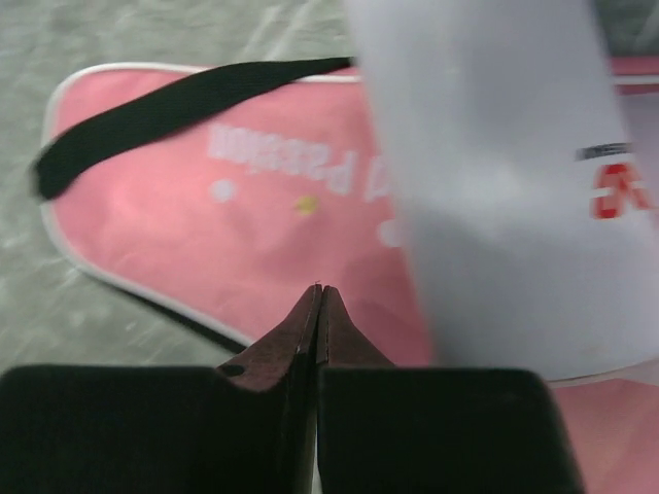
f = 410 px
distance from the spot at pixel column 435, row 203 to the spot at pixel column 465, row 104 in inches? Round it. Number only. Answer: 1
Let me know the depth of the spot at pixel column 415, row 56. Answer in inches. Round it. Number only. Answer: 4
What's the camera's distance to the spot at pixel column 562, row 93 in inches? Round it. Number only. Answer: 4
Range to the spot at pixel column 310, row 312 in inches? Round it. Number only. Answer: 4
